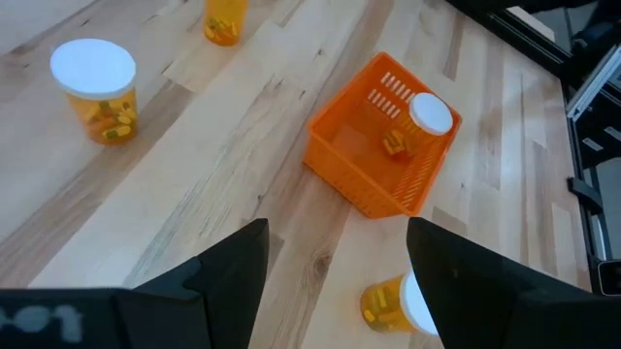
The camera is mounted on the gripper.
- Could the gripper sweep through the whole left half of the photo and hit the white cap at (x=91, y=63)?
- yes
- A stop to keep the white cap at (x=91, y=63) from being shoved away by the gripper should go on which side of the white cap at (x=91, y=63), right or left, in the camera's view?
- left
